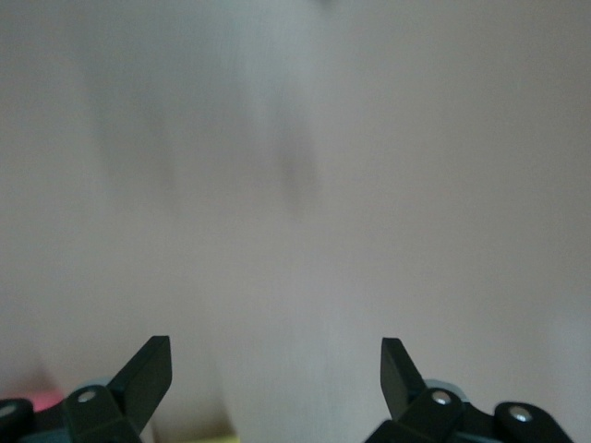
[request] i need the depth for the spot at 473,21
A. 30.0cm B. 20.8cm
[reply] A.
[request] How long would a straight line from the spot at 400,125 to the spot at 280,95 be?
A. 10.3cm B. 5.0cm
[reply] A.
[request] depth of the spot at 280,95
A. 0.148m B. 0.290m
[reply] B.
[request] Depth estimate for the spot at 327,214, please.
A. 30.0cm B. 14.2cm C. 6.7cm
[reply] A.
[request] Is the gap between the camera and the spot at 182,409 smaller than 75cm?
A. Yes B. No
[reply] A.
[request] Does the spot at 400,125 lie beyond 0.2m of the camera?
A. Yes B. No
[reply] A.
